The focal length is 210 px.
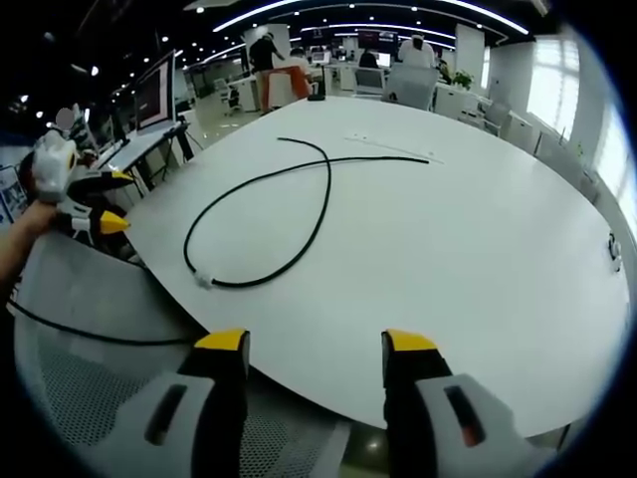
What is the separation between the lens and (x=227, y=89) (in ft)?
12.543

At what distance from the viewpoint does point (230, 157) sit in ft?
1.768

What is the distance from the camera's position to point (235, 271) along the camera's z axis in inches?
11.33

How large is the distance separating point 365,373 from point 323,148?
505mm

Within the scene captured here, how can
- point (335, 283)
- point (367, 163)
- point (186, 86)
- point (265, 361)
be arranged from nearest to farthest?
1. point (265, 361)
2. point (335, 283)
3. point (367, 163)
4. point (186, 86)

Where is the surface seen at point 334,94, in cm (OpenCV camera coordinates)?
(33.1, -310.6, 363.7)

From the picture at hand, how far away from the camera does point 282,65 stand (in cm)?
208.3

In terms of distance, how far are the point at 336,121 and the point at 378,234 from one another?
21.24 inches

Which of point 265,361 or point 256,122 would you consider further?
point 256,122

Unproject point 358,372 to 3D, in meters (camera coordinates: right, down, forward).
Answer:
(0.043, 0.141, 0.192)

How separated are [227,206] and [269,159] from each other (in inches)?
7.30

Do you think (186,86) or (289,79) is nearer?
(289,79)

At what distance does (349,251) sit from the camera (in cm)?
29.7

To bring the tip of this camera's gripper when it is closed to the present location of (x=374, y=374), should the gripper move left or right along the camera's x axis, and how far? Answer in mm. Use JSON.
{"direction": "right", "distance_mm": 56}

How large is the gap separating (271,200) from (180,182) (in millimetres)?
331

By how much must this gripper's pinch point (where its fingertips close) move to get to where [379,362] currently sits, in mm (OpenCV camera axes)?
(62, 71, 71)

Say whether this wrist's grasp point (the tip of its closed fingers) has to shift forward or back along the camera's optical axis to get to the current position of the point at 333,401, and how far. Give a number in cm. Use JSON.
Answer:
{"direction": "forward", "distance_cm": 4.7}

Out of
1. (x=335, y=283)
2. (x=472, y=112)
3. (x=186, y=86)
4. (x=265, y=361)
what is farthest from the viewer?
(x=186, y=86)

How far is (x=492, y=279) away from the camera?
24.0 centimetres

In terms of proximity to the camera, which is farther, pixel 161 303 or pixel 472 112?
pixel 472 112

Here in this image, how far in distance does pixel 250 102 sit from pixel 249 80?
52.3 centimetres

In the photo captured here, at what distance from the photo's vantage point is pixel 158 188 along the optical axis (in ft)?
1.609

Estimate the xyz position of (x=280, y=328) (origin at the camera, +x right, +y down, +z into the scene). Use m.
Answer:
(-0.046, 0.103, 0.232)

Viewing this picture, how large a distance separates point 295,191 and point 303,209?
5.8cm

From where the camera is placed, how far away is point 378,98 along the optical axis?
1.313 metres

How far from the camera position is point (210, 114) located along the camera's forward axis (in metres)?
3.979

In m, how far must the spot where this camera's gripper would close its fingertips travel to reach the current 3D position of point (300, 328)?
0.116
